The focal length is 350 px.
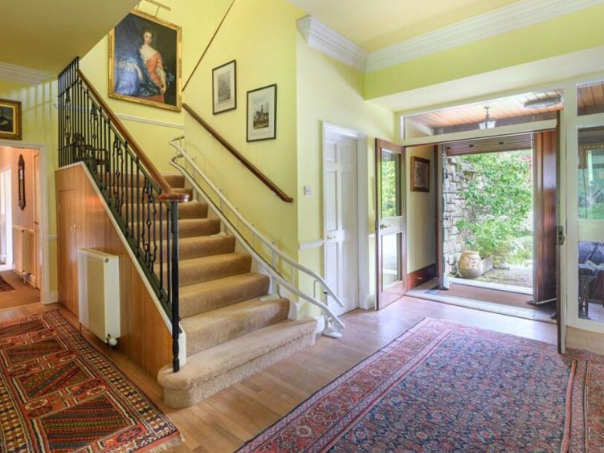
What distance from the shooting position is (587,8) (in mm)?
3062

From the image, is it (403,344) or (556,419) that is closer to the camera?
(556,419)

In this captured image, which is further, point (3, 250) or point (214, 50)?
point (3, 250)

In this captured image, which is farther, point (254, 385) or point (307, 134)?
point (307, 134)

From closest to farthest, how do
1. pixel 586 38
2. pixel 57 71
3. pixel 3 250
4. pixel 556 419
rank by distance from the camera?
pixel 556 419 → pixel 586 38 → pixel 57 71 → pixel 3 250

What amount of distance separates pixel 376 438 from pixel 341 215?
2.44 metres

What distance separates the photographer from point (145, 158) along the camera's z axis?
2.50 meters

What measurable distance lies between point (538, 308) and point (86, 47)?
5.81 metres

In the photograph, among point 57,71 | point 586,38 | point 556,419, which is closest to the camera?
point 556,419

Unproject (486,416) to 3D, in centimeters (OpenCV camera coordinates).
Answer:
(109, 114, 220)

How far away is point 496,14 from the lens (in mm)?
3364

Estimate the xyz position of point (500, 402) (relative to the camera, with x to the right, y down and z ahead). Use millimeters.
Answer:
(1259, 1125, 2350)

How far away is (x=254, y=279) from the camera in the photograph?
130 inches

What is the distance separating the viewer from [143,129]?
4939 millimetres

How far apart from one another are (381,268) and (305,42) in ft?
8.68

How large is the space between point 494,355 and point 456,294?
6.92ft

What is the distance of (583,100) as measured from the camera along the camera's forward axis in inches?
146

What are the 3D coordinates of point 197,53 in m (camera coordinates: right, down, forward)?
(-1.39, -2.31, 4.57)

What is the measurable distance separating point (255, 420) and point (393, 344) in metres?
1.59

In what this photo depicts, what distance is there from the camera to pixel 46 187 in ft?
13.3

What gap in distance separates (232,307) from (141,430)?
4.00 ft

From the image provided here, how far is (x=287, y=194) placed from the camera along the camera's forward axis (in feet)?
11.1

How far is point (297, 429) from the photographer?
78.5 inches
